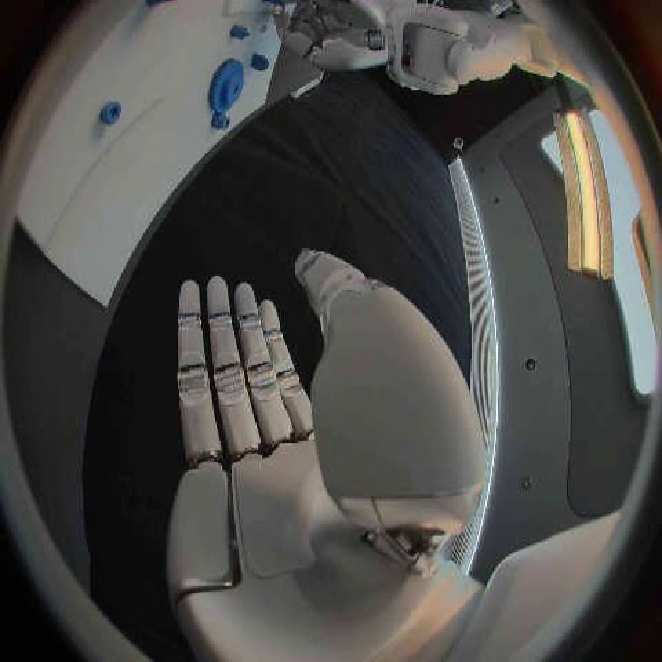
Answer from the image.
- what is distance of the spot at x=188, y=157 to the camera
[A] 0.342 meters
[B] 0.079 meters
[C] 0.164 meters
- [C] 0.164 meters
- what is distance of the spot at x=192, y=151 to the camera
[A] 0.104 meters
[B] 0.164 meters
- [B] 0.164 meters
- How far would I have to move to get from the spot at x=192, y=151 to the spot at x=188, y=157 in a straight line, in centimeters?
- 1.0 centimeters.
